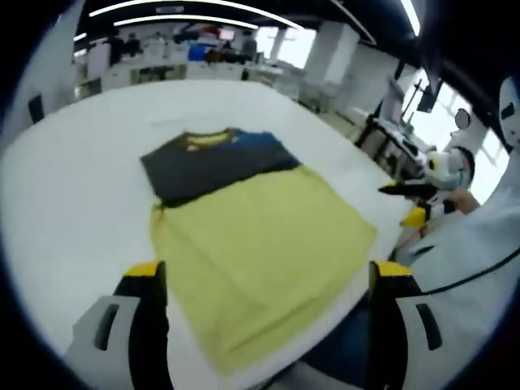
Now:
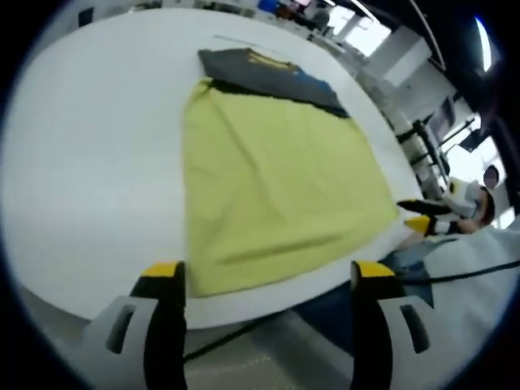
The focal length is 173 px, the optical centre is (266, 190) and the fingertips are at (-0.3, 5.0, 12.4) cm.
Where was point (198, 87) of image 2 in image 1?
[154, 212]
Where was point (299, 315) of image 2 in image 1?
[308, 364]
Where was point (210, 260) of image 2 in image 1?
[224, 352]
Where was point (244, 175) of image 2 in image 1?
[222, 284]
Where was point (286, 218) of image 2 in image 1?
[268, 304]
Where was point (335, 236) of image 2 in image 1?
[316, 297]
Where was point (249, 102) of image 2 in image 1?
[202, 205]
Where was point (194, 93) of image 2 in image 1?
[152, 221]
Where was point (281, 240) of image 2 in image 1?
[272, 319]
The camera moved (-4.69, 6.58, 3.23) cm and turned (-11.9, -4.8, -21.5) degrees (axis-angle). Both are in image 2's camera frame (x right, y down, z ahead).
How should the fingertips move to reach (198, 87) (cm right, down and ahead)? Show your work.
Match in image 1: (154, 212)
Lens distortion: too large to triangulate
Depth: about 18.6 cm
Right of the camera: about -8.9 cm
Down from the camera: about -13.6 cm
From the fingertips = (right, down, depth) - fingertips = (-8.9, -13.6, 18.6) - (-0.3, 5.0, 12.4) = (-8.6, -18.6, 6.2) cm
Between the fingers? no
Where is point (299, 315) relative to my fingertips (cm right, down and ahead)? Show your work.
Match in image 1: (308, 364)
Lens distortion: too large to triangulate
Depth: about 13.2 cm
Right of the camera: about 3.2 cm
Down from the camera: about 12.0 cm
From the fingertips = (right, down, depth) - fingertips = (3.2, 12.0, 13.2) - (-0.3, 5.0, 12.4) = (3.5, 7.0, 0.8) cm
Between the fingers? no
